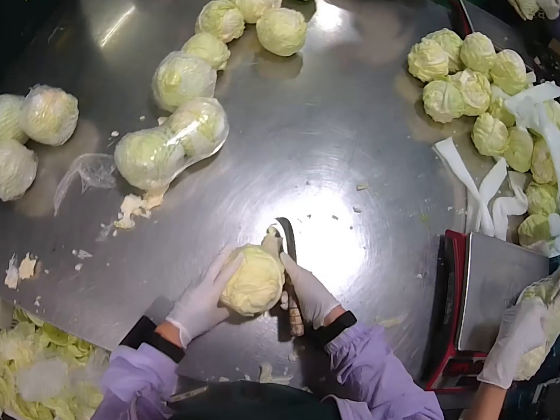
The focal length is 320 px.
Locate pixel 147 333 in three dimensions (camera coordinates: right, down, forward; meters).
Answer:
(-0.193, 0.190, 0.433)

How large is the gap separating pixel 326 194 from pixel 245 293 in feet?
0.88

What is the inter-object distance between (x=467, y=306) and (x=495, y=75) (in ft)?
2.05

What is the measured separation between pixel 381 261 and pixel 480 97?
1.676 feet

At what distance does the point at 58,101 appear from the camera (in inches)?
20.89

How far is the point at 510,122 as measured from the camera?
27.93 inches

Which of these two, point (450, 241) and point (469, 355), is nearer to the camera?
point (469, 355)

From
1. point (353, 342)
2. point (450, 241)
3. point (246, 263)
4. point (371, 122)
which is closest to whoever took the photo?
point (353, 342)

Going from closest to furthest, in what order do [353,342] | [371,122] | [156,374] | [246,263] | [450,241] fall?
[156,374] < [353,342] < [246,263] < [450,241] < [371,122]

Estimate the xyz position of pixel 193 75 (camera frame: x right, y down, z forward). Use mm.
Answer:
(-161, -260, 569)

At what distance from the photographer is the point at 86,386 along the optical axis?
2.069 feet

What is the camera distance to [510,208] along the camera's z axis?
0.70 m

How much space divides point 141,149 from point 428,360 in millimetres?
678

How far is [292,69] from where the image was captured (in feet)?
2.47

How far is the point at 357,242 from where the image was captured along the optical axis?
61.8 centimetres

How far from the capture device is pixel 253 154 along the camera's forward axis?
656mm

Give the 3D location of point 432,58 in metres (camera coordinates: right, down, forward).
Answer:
(0.411, -0.378, 0.704)

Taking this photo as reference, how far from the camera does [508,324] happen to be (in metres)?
0.38

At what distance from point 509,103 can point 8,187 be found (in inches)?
46.34

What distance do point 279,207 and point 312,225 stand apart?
2.83 inches

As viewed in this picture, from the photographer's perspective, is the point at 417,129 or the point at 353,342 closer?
the point at 353,342

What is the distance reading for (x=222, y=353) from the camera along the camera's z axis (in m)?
0.53
